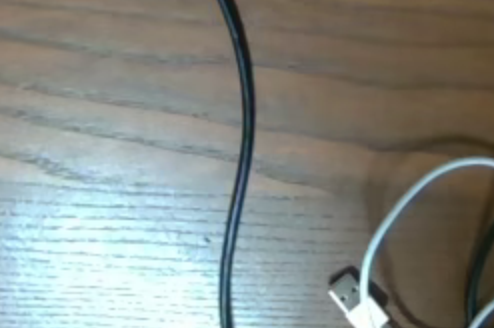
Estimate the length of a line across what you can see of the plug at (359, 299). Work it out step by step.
True size ≈ 3.1 cm
Endpoints: (338, 272), (381, 327)
Size in pixels = sqrt((381 - 338)^2 + (327 - 272)^2) = 70 px
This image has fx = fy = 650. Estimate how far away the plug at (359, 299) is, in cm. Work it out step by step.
Distance from the camera = focal length * true size / size in pixels = 650 * 3.1 / 70 = 28.8 cm
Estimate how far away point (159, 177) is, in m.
0.263
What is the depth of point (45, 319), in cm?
28.2
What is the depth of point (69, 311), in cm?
28.1
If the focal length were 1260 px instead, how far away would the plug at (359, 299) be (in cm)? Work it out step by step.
Distance from the camera = focal length * true size / size in pixels = 1260 * 3.1 / 70 = 55.8 cm
